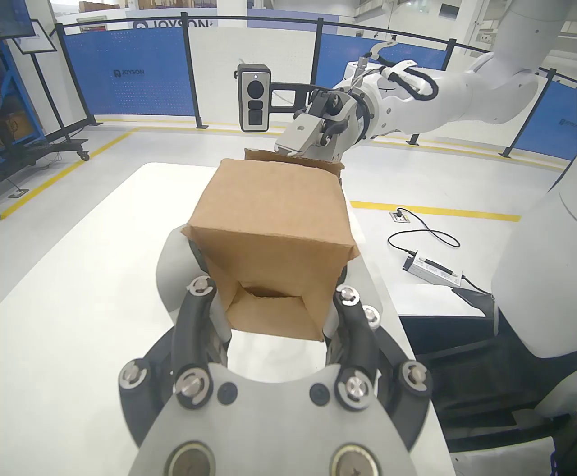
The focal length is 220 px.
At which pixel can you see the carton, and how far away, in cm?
[275, 212], 11.0 cm

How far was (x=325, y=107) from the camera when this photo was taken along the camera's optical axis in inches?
7.21

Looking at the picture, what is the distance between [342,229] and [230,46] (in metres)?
3.111

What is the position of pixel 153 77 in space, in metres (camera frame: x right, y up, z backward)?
(-1.474, 1.990, -2.471)

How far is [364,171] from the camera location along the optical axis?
7.251ft

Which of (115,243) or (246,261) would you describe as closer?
(246,261)

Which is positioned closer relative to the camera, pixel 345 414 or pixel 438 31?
pixel 345 414

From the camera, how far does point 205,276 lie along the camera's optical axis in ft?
0.296

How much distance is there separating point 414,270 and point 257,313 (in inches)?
51.73

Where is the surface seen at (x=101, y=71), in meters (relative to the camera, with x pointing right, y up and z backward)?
(-2.130, 2.079, -2.404)

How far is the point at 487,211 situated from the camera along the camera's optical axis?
1.772 metres

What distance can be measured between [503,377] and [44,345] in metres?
0.898

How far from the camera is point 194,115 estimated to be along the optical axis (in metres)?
2.778

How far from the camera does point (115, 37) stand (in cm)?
218.3

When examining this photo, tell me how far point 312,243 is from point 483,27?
5.431 metres

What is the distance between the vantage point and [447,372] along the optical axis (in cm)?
53.9

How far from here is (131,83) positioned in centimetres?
251.2

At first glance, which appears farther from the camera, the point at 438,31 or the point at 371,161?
the point at 438,31
